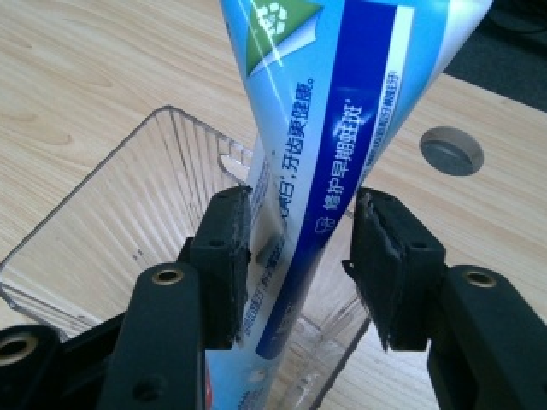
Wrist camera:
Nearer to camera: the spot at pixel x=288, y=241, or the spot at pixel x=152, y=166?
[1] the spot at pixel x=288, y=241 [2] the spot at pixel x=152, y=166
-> 1
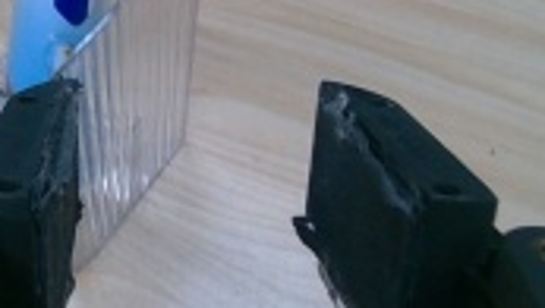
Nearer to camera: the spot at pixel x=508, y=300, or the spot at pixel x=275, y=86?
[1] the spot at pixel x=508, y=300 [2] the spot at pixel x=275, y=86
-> 1
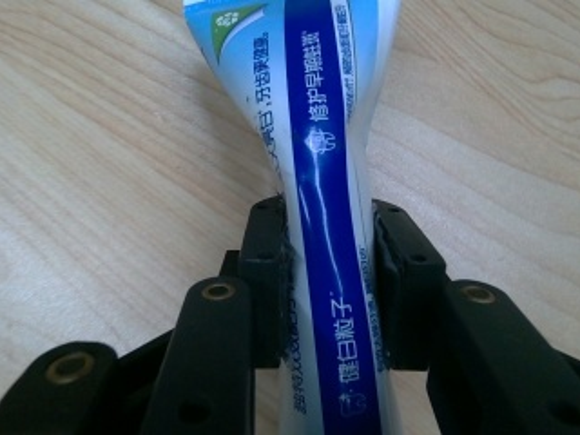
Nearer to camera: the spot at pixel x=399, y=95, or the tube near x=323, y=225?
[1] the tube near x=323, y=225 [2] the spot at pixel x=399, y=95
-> 1
